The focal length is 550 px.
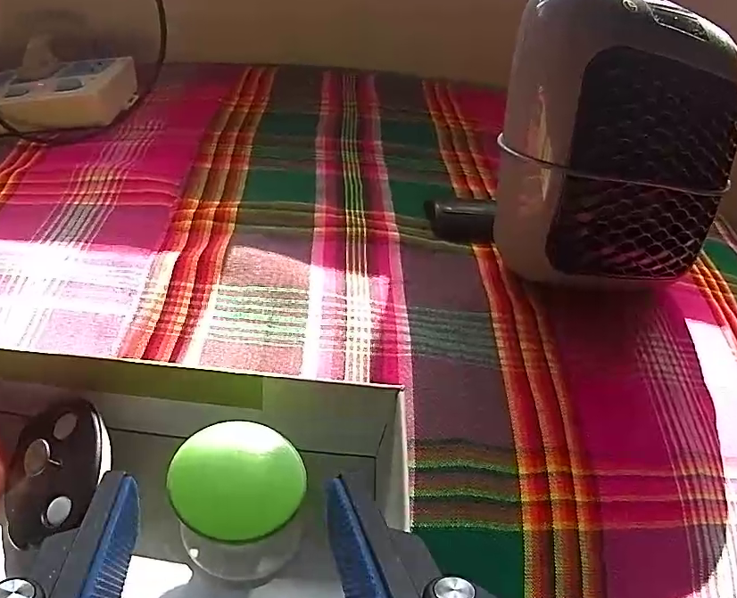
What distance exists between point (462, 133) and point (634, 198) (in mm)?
173

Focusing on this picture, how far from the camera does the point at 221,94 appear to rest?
36.6 centimetres

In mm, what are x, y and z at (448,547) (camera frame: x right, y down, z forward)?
(27, 72, 150)

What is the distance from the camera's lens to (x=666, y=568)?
153 millimetres

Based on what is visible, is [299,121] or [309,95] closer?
[299,121]

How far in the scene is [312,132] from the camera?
33.1cm

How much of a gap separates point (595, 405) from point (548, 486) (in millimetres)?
45

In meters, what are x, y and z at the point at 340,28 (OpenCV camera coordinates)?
(-0.011, -0.216, 0.402)

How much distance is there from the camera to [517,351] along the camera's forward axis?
0.214m

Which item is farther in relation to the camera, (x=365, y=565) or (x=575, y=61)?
(x=575, y=61)

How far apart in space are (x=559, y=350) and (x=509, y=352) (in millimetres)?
24

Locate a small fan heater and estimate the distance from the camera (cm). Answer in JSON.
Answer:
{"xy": [625, 153], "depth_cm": 19.4}

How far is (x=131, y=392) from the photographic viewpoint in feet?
0.476

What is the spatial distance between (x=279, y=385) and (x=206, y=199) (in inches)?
5.97

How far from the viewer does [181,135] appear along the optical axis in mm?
314

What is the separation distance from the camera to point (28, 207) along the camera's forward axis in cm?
24.5

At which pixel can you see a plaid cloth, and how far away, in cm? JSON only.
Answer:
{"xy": [141, 250], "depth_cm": 22.8}

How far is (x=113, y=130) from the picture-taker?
1.030 ft

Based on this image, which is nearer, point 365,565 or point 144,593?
point 365,565
